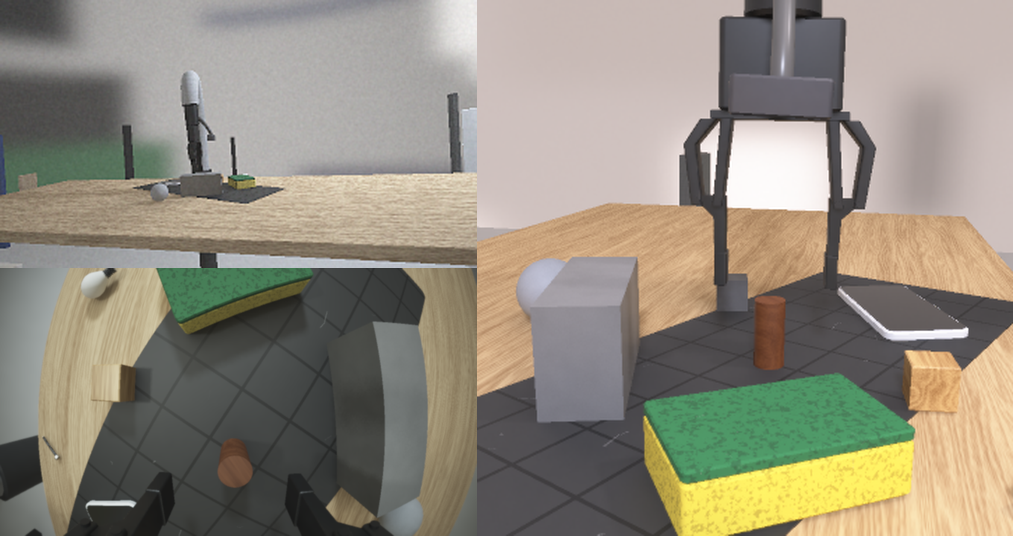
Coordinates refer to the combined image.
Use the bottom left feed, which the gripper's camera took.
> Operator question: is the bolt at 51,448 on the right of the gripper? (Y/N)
N
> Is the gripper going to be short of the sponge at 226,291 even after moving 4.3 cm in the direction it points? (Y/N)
N
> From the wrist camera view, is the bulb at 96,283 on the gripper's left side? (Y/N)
Y
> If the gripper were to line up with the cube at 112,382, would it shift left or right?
left
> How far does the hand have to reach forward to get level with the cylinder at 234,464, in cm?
1.0 cm
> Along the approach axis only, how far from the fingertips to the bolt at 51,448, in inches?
2.1 in
